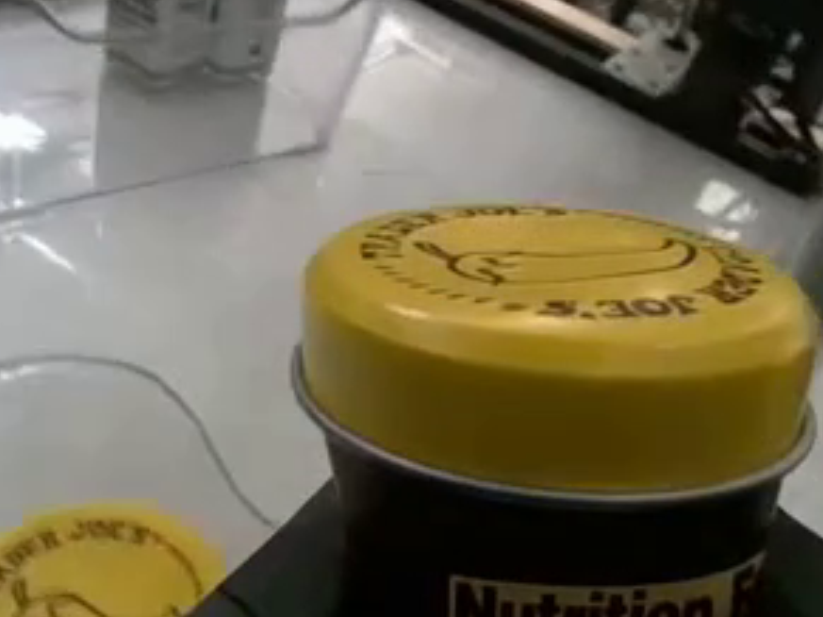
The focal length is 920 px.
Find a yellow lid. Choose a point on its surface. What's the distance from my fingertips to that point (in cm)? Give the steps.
Where the fingertips would meet: pixel (521, 525), depth ≈ 11.0 cm
Yellow lid: pixel (558, 352), depth ≈ 6.4 cm
Ahead = object depth - fingertip depth = 6.4 - 11.0 = -4.6 cm
Right of the fingertips ≈ -0.2 cm
Down from the fingertips ≈ -2.0 cm
Straight-line distance = √(ahead² + right² + down²) = √((-4.6)² + (-0.2)² + (-2.0)²) = 5.0 cm
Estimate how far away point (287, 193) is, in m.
0.483
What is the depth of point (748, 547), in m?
0.074
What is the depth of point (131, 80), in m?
0.510
